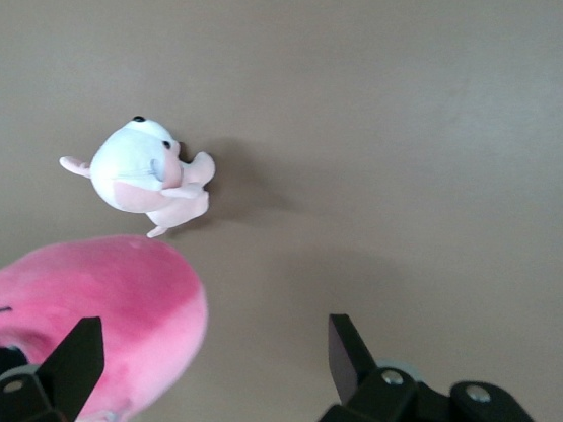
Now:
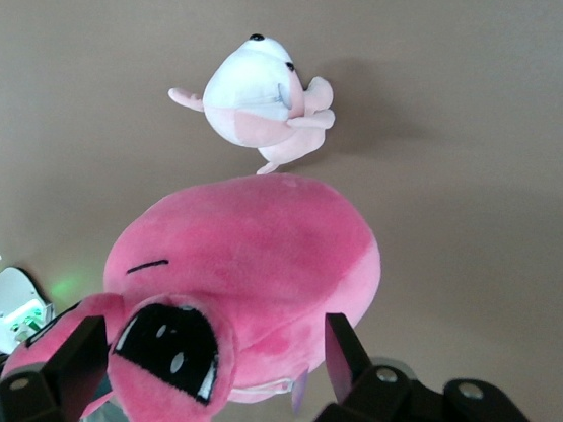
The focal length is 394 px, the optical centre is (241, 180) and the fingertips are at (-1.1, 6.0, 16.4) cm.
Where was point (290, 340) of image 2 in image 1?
[109, 376]
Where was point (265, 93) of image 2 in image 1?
[140, 167]
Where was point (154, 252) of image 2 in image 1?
[2, 300]
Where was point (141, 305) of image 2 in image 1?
out of view
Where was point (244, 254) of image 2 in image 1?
[76, 303]
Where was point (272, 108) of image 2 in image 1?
[146, 179]
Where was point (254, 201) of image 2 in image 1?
[97, 259]
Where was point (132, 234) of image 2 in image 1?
out of view
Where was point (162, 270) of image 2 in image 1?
[5, 316]
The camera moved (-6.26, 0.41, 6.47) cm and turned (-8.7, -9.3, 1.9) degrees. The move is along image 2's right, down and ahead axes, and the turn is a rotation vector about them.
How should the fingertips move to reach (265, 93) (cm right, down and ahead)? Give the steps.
In image 1: (140, 167)
Lens distortion: small
With the camera's turn undone = (140, 167) rotated by (8.7, 9.3, -1.9) degrees = (204, 110)
Parallax in x = 204 − 265 = -61 px
Pixels from centre = 204 − 241 = -37 px
Depth = (focal length × move right − pixels from centre × move ahead) ÷ parallax = (394 × (-6.26) − (-37) × 6.47) ÷ (-61) = (-2466.44 − (-239.39)) ÷ (-61) = -2227.05 ÷ (-61) = 36.5 cm
Right of the camera = (x − centre x) × depth ÷ focal length = (265 − 241) × 36.5 ÷ 394 = 2.2 cm
Down from the camera = (y − centre y) × depth ÷ focal length = (93 − 180) × 36.5 ÷ 394 = -8.1 cm
From the fingertips = (right, down, depth) − fingertips = (2.2, -8.1, 36.5) − (-1.1, 6.0, 16.4) = (3.3, -14.1, 20.1) cm
Is that point where the fingertips would close? no
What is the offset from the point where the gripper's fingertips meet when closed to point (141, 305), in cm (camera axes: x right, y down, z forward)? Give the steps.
In image 1: out of view, so can't triangulate
Depth ≈ 18.1 cm
Right of the camera = (x − centre x) × depth ÷ focal length = (141 − 241) × 18.1 ÷ 394 = -4.6 cm
Down from the camera = (y − centre y) × depth ÷ focal length = (305 − 180) × 18.1 ÷ 394 = 5.7 cm
From the fingertips = (right, down, depth) − fingertips = (-4.6, 5.7, 18.1) − (-1.1, 6.0, 16.4) = (-3.5, -0.3, 1.7) cm
Is that point where the fingertips would close? no
